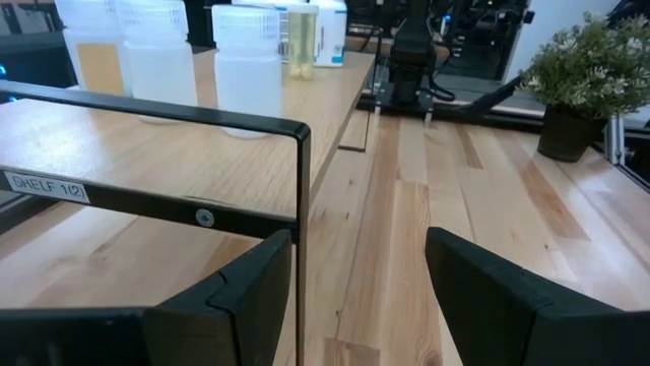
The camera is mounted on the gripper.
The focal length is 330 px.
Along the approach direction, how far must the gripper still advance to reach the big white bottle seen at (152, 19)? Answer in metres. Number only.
0.078
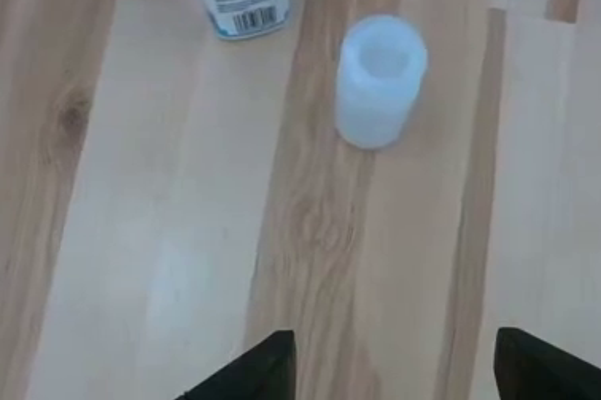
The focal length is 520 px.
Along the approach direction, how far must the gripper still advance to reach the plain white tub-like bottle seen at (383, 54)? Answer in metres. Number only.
0.104
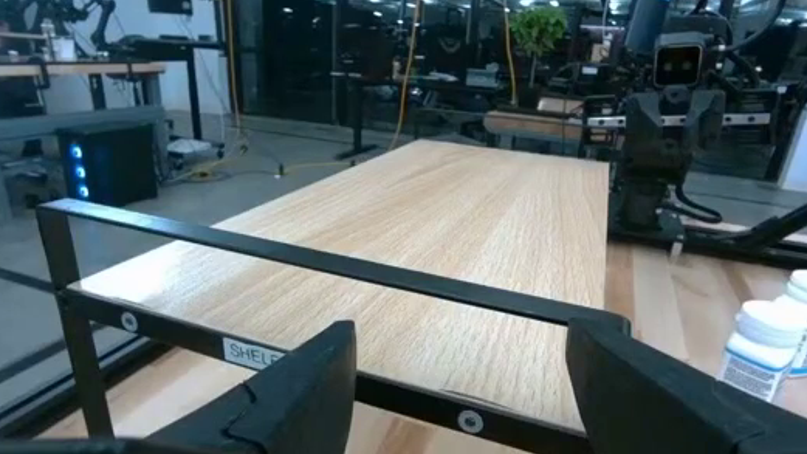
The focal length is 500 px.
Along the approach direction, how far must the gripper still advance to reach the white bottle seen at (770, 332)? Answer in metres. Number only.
0.205
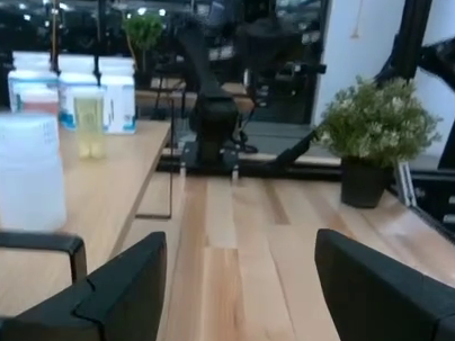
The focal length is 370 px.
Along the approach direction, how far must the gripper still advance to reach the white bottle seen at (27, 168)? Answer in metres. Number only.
0.069
